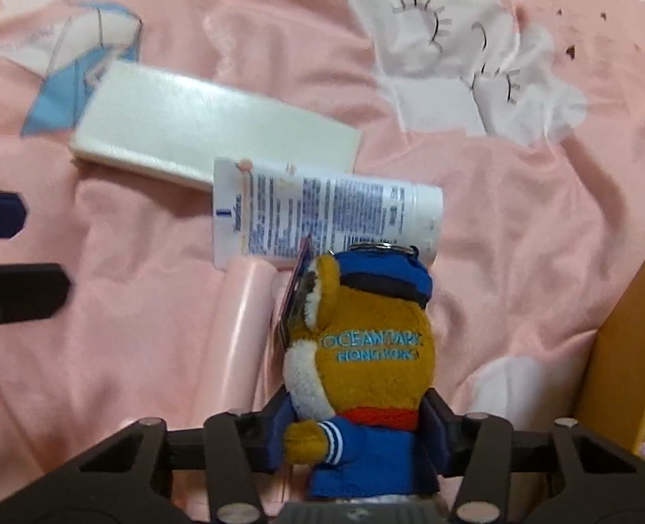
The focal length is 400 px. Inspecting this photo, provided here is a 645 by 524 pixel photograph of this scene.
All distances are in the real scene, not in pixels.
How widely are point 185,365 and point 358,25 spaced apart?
258mm

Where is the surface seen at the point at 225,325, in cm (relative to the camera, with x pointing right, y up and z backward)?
(-4.4, -2.8, -18.2)

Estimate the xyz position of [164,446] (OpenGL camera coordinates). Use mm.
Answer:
(-36, -39, -79)

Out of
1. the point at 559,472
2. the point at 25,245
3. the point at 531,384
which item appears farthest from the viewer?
the point at 531,384

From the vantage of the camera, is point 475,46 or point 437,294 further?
point 475,46

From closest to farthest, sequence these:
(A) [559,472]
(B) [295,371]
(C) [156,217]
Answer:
(A) [559,472] < (B) [295,371] < (C) [156,217]

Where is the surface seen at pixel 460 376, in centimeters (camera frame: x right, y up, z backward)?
(6.8, -5.6, -18.8)

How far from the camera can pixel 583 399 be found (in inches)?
6.47

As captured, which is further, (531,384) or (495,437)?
(531,384)

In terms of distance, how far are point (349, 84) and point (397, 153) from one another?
6.2 centimetres

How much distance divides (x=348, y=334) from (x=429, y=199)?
3.79 inches

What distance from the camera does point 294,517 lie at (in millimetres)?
53

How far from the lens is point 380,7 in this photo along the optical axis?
276 mm

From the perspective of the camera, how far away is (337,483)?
108 mm

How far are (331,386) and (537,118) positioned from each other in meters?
0.248

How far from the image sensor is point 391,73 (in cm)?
27.9

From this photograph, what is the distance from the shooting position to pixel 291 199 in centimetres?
19.7

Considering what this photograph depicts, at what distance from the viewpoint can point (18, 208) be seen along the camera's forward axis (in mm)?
119

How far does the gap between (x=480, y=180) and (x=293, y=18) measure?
18.6cm

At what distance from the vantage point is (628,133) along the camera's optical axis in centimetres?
22.5

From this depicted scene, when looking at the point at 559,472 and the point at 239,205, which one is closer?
the point at 559,472

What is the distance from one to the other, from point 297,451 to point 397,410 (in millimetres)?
33

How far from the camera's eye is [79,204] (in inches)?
7.47
